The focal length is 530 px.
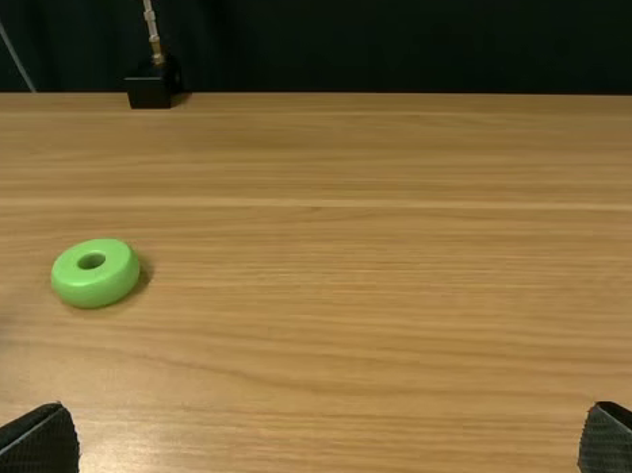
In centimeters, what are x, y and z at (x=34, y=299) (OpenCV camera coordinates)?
(-18.2, 4.1, 33.9)

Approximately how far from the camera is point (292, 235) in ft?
1.265

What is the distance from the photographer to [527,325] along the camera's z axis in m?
0.308

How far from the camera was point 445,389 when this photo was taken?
273 millimetres

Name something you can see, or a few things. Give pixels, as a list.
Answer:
- light green ring [95, 281]

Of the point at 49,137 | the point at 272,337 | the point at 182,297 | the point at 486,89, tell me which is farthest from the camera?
the point at 486,89

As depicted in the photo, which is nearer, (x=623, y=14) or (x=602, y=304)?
(x=602, y=304)

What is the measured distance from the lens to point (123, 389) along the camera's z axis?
280 millimetres

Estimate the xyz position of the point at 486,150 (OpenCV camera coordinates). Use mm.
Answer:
(157, -79, 483)

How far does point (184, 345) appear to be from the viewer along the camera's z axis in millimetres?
303

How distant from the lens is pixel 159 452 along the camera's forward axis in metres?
0.249

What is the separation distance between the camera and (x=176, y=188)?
1.460 feet

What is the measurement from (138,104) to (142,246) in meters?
0.263

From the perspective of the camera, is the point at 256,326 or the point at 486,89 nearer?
the point at 256,326

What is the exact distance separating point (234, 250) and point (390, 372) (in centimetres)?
14.8

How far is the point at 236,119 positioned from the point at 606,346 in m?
0.404

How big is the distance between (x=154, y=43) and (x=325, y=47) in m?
0.212

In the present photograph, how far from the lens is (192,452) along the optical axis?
249mm
